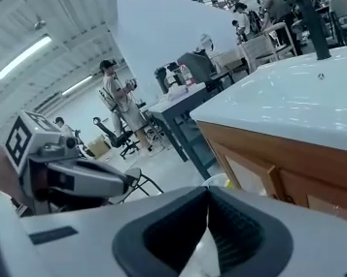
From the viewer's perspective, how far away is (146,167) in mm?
2418

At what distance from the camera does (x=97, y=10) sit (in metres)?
2.192

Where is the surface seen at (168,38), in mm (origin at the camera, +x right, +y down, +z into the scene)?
(-221, -2403, 3112)

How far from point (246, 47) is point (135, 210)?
6.758ft

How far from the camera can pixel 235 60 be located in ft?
5.880

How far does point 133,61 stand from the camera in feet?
9.937

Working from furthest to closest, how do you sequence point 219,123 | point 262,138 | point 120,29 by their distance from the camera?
point 120,29 > point 219,123 > point 262,138

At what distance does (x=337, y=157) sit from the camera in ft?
0.338

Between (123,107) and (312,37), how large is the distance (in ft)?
8.530

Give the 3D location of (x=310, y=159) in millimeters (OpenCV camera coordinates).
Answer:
(181, 35, 145)

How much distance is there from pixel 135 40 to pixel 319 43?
3.543 m

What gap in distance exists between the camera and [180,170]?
1.799 m

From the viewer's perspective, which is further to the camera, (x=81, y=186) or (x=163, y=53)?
(x=163, y=53)

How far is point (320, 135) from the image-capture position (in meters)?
0.113

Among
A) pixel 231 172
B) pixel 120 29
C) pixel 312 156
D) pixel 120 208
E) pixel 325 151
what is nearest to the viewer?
pixel 120 208

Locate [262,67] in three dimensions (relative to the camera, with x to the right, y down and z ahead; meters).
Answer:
(0.369, -0.301, 0.495)

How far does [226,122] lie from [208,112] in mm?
95

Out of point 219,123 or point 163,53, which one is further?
point 163,53

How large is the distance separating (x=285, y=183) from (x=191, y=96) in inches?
35.60

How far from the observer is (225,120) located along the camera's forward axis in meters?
0.300

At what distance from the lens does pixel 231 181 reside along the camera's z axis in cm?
54.2

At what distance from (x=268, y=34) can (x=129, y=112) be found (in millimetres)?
2351

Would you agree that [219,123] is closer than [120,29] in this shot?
Yes
